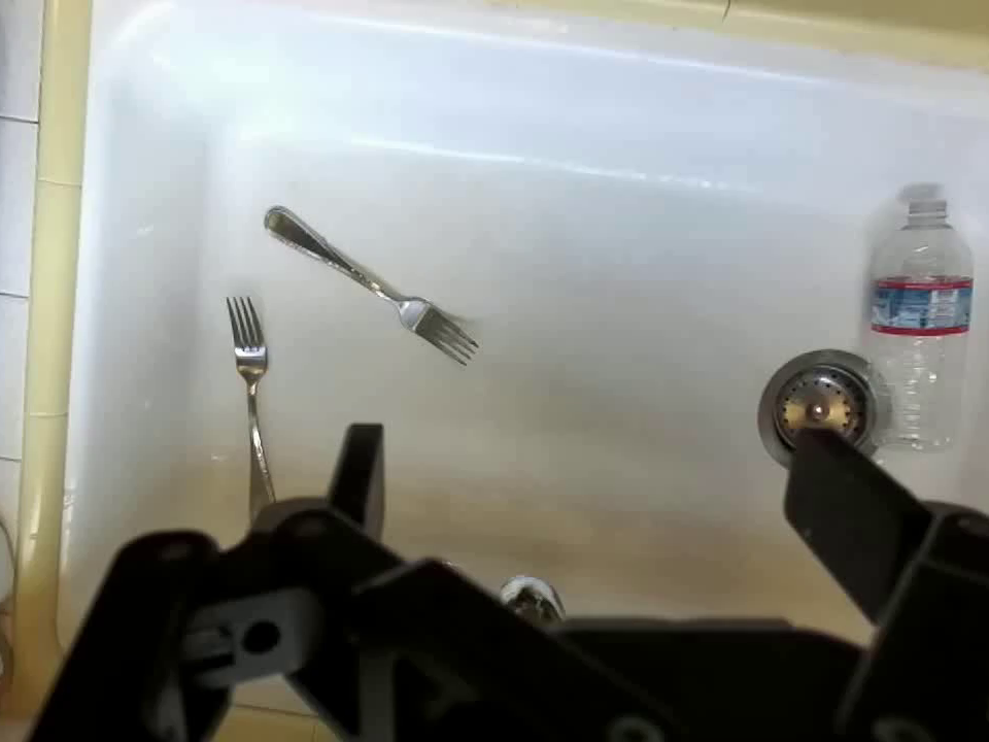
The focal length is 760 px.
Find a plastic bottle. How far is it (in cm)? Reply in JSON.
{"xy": [921, 261], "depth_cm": 58.9}
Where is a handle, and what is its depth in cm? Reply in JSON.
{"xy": [284, 225], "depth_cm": 64.6}
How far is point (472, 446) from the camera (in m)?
0.675
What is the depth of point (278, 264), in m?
0.653
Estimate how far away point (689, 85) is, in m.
0.532
